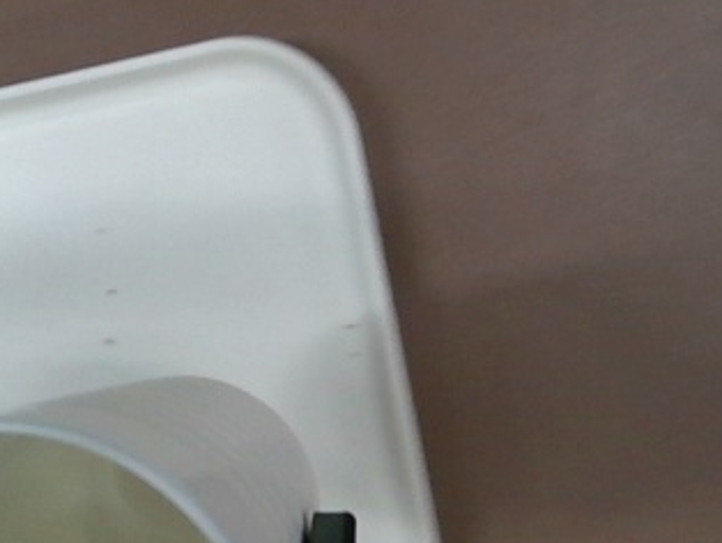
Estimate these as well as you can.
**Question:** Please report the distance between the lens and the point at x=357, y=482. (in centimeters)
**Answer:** 26.0 cm

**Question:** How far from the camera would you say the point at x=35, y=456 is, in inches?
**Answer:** 8.6 in

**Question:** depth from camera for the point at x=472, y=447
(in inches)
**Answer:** 10.2 in

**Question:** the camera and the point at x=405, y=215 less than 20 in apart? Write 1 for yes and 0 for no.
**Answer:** 1

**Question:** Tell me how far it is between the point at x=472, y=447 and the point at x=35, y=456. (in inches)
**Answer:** 4.7 in

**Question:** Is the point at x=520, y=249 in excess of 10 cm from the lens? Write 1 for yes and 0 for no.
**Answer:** 1

